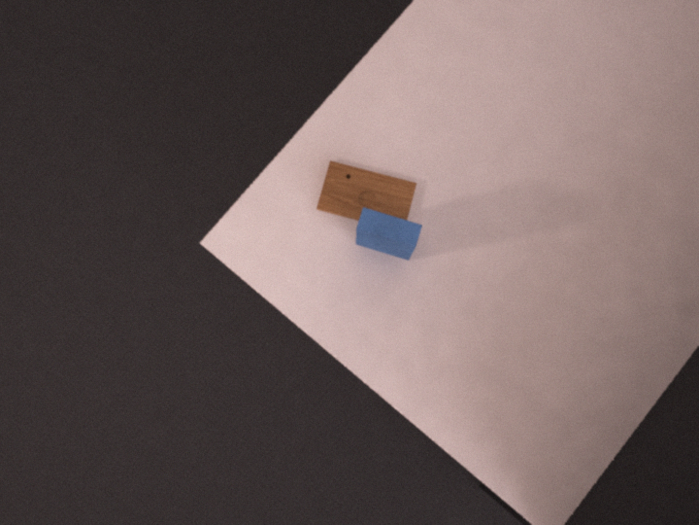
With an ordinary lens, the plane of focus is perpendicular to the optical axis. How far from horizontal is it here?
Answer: 9°
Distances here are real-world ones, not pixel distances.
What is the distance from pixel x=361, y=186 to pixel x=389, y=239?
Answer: 0.166 m
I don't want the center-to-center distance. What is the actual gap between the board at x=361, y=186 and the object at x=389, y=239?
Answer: 0.007 m
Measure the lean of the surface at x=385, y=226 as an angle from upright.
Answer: 90°
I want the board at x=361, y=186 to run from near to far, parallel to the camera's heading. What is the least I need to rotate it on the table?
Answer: 75°
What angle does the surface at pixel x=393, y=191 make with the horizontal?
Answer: 0°
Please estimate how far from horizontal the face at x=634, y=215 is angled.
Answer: 0°
